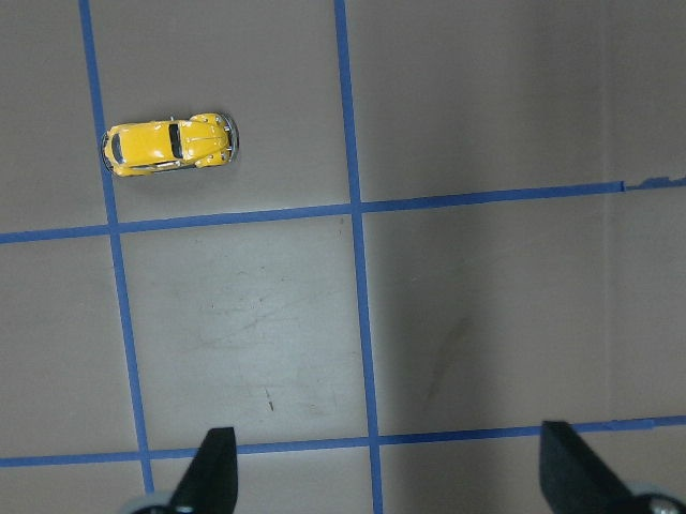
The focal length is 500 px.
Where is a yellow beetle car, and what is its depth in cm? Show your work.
Location: (134, 149)
Edge pixels: (100, 154), (236, 135)
Apparent span = √((236 − 100)² + (154 − 135)²) = 137 px
True span ≈ 12.8 cm
Distance from the camera = focal length × true span ÷ apparent span = 500 × 12.8 ÷ 137 = 46.7 cm
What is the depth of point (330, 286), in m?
0.492
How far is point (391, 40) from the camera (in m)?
0.461
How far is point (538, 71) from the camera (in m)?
0.461
